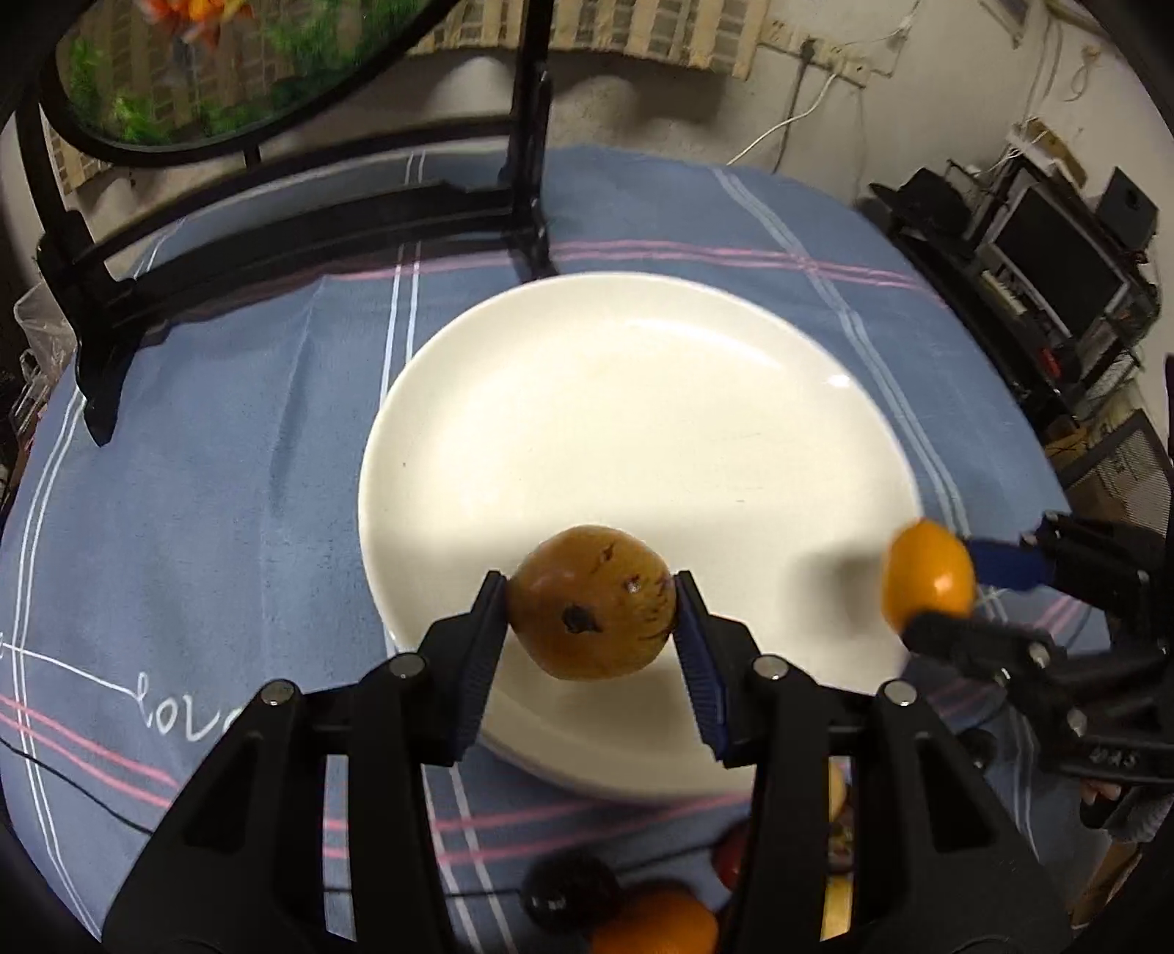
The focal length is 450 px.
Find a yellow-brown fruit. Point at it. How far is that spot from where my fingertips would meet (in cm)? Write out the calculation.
Where the fingertips would meet: pixel (585, 582), depth ≈ 13.1 cm
Yellow-brown fruit: pixel (593, 597), depth ≈ 10.4 cm
Forward = object depth - fingertip depth = 10.4 - 13.1 = -2.7 cm
Right of the fingertips ≈ 0.2 cm
Down from the fingertips ≈ -0.3 cm
Distance = sqrt(forward^2 + right^2 + down^2) = sqrt((-2.7)^2 + 0.2^2 + (-0.3)^2) = 2.7 cm
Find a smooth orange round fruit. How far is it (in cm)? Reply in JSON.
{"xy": [927, 561], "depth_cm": 11.2}
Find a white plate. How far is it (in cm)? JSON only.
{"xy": [658, 409], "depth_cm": 22.5}
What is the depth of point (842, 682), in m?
0.148
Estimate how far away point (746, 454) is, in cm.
21.8
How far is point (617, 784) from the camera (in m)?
0.114
